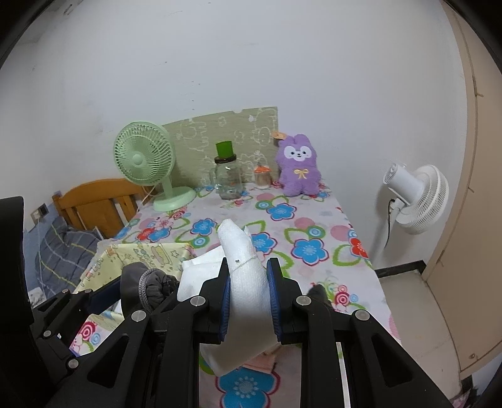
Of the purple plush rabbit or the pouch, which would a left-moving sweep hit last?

The pouch

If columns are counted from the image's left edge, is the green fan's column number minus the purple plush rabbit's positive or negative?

Negative

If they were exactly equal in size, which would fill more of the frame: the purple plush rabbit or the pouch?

The pouch

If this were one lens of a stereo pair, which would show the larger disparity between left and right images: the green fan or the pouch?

The pouch

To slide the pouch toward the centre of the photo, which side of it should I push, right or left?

Left

